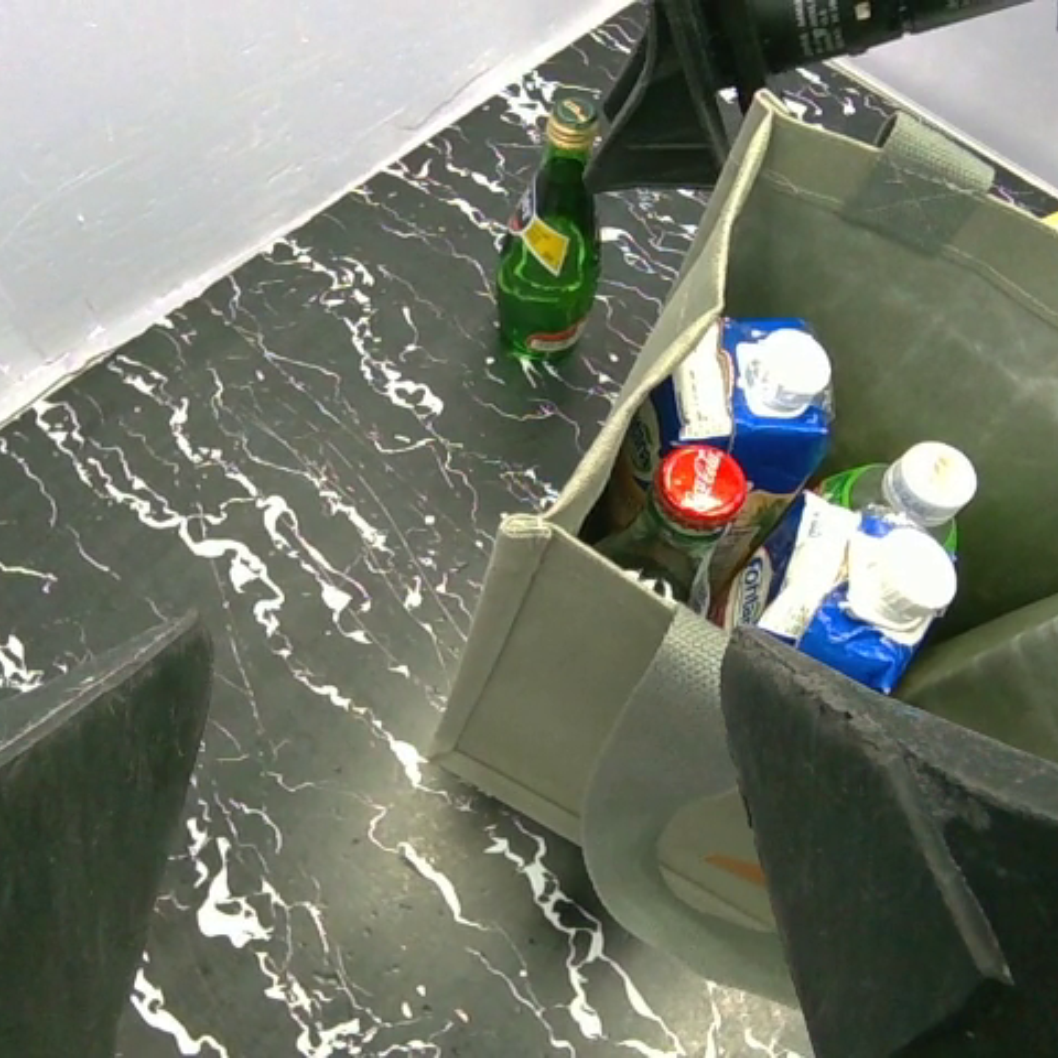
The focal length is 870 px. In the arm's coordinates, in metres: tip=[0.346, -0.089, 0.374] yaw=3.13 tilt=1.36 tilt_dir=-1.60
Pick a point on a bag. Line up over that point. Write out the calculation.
Bag: pixel (984, 336)
Going straight down, the gripper lands at: (424, 881)
Error right in the picture: about 0.209 m
Error up in the picture: about 0.173 m
Picture right, in the arm's axes = (cos(yaw), sin(yaw)) = (cos(3.13), sin(3.13)) = (-1.000, 0.012)
Picture up, in the arm's axes = (-sin(yaw), cos(yaw)) = (-0.012, -1.000)
Move = error right * picture right + error up * picture up = 0.209 * (-1.000, 0.012) + 0.173 * (-0.012, -1.000) = (-0.211, -0.170) m
Goal = tip + move = (0.346, -0.089) + (-0.211, -0.170) = (0.135, -0.259) m
Length of the move = sqrt((-0.211)^2 + (-0.170)^2) = 0.271 m
Already lined up (within 0.02 m)? 0.271 >= 0.02, so no
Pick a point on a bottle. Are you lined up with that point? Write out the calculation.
Bottle: pixel (547, 274)
Going straight down, the gripper lands at: (424, 881)
Error right in the picture: about 0.067 m
Error up in the picture: about 0.348 m
Picture right, in the arm's axes = (cos(yaw), sin(yaw)) = (cos(3.13), sin(3.13)) = (-1.000, 0.012)
Picture up, in the arm's axes = (-sin(yaw), cos(yaw)) = (-0.012, -1.000)
Move = error right * picture right + error up * picture up = 0.067 * (-1.000, 0.012) + 0.348 * (-0.012, -1.000) = (-0.071, -0.347) m
Goal = tip + move = (0.346, -0.089) + (-0.071, -0.347) = (0.275, -0.436) m
Length of the move = sqrt((-0.071)^2 + (-0.347)^2) = 0.354 m
Lined up (within 0.02 m)? 0.354 >= 0.02, so no
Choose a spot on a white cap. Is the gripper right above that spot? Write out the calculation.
White cap: pixel (931, 483)
Going straight down, the gripper lands at: (424, 881)
Error right in the picture: about 0.191 m
Error up in the picture: about 0.123 m
Picture right, in the arm's axes = (cos(yaw), sin(yaw)) = (cos(3.13), sin(3.13)) = (-1.000, 0.012)
Picture up, in the arm's axes = (-sin(yaw), cos(yaw)) = (-0.012, -1.000)
Move = error right * picture right + error up * picture up = 0.191 * (-1.000, 0.012) + 0.123 * (-0.012, -1.000) = (-0.192, -0.121) m
Goal = tip + move = (0.346, -0.089) + (-0.192, -0.121) = (0.154, -0.210) m
Length of the move = sqrt((-0.192)^2 + (-0.121)^2) = 0.227 m
Lined up (within 0.02 m)? 0.227 >= 0.02, so no
